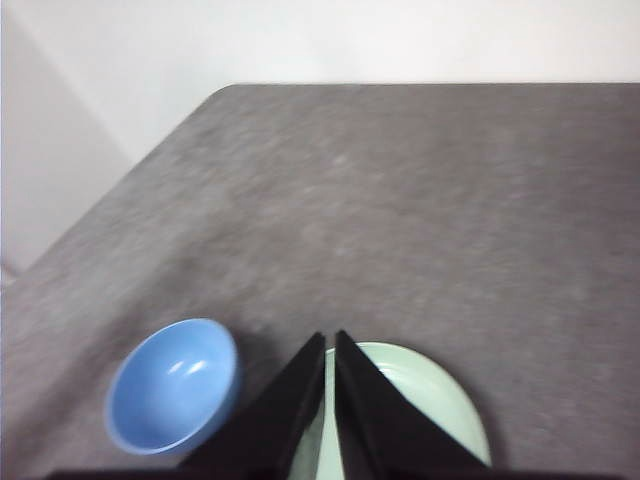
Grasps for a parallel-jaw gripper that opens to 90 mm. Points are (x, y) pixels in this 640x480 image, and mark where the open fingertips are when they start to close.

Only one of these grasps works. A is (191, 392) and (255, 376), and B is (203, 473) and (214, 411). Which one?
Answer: A

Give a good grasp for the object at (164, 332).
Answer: [[188, 400], [241, 335]]

